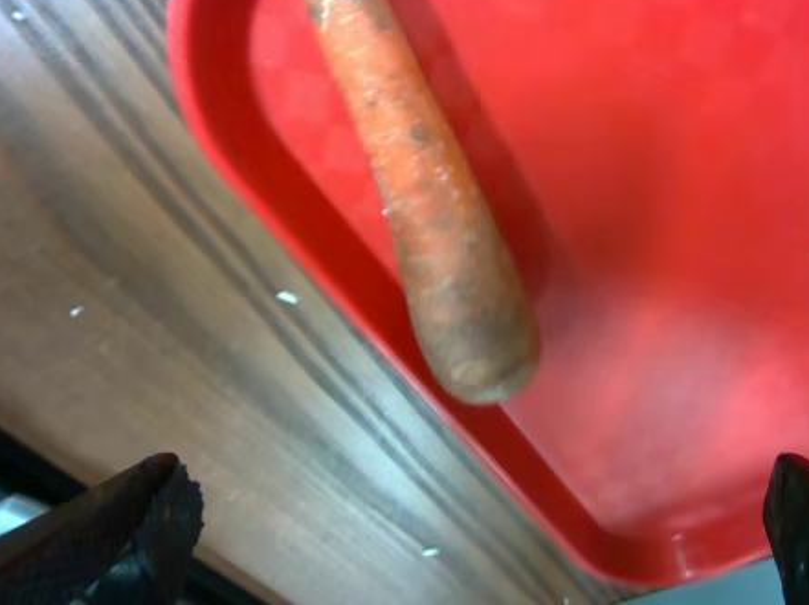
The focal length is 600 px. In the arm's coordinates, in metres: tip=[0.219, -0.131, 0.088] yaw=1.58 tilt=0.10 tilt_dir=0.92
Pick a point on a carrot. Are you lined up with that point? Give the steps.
Carrot: at (470, 310)
Spot straight below the gripper: (457, 273)
Error right in the picture ~ 0.003 m
Error up in the picture ~ -0.010 m
Picture right, in the arm's axes = (cos(yaw), sin(yaw)) = (cos(1.58), sin(1.58)) = (-0.009, 1.000)
Picture up, in the arm's axes = (-sin(yaw), cos(yaw)) = (-1.000, -0.009)
Move = error right * picture right + error up * picture up = 0.003 * (-0.009, 1.000) + (-0.010) * (-1.000, -0.009) = (0.010, 0.003) m
New position = tip + move = (0.219, -0.131) + (0.010, 0.003) = (0.229, -0.128) m
Length of the move = sqrt(0.010**2 + 0.003**2) = 0.010 m
Lined up (within 0.02 m)? 0.010 < 0.02, so yes
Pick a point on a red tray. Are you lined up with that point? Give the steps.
Red tray: at (760, 118)
Spot straight below the gripper: (457, 273)
Error right in the picture ~ 0.089 m
Error up in the picture ~ 0.032 m
Picture right, in the arm's axes = (cos(yaw), sin(yaw)) = (cos(1.58), sin(1.58)) = (-0.009, 1.000)
Picture up, in the arm's axes = (-sin(yaw), cos(yaw)) = (-1.000, -0.009)
Move = error right * picture right + error up * picture up = 0.089 * (-0.009, 1.000) + 0.032 * (-1.000, -0.009) = (-0.033, 0.089) m
New position = tip + move = (0.219, -0.131) + (-0.033, 0.089) = (0.186, -0.042) m
Length of the move = sqrt((-0.033)**2 + 0.089**2) = 0.095 m
Lined up (within 0.02 m)? 0.095 >= 0.02, so no
